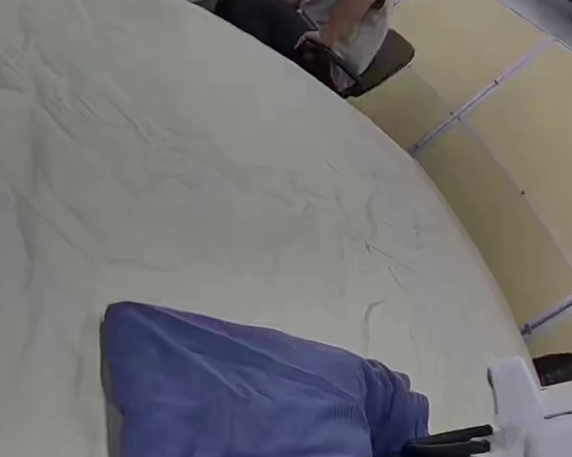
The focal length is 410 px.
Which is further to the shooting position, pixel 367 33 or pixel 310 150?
pixel 367 33

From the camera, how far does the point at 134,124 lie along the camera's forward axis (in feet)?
1.18

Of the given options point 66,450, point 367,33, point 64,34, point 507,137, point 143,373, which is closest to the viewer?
point 66,450

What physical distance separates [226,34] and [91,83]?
57.1 cm

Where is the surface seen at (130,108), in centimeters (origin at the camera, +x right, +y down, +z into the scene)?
(-14.1, -12.2, 37.6)

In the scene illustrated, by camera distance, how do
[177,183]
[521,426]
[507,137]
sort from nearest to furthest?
[521,426] → [177,183] → [507,137]

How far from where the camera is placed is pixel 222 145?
44.9 centimetres

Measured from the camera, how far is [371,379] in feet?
0.92

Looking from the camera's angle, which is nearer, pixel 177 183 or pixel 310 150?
pixel 177 183

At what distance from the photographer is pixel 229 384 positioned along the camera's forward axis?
19.9 cm

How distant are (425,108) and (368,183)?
1.53 m

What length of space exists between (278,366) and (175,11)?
30.18 inches

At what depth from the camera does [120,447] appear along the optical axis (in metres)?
0.16

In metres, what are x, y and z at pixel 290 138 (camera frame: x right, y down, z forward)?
(0.011, -0.135, 0.620)

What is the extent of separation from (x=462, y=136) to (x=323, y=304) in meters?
1.76

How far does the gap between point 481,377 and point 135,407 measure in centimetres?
59.8

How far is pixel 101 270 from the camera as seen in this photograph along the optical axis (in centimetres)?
22.8

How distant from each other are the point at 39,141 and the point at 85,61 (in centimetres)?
17.4

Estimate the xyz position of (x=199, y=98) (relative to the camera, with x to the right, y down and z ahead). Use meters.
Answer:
(-0.098, -0.165, 0.502)

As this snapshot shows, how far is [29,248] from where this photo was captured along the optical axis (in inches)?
7.93

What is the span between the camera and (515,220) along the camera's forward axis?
155.3 cm

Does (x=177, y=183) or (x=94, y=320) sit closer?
(x=94, y=320)

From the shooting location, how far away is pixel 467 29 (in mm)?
2018
